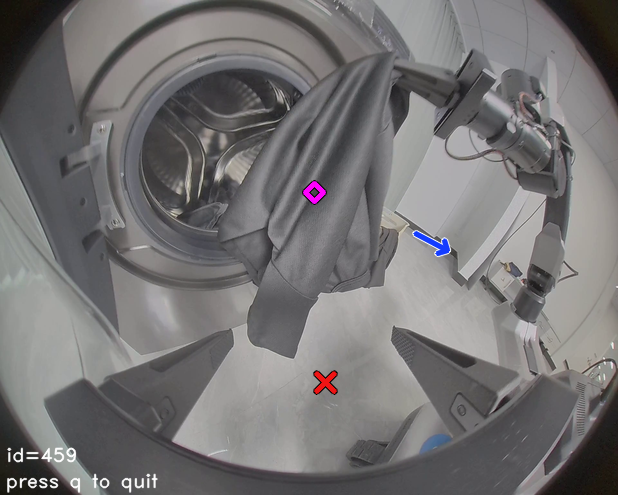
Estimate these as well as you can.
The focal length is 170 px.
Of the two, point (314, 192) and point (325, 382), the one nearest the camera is point (314, 192).
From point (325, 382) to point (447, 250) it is 257.8 cm.
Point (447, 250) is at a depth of 202.5 cm.
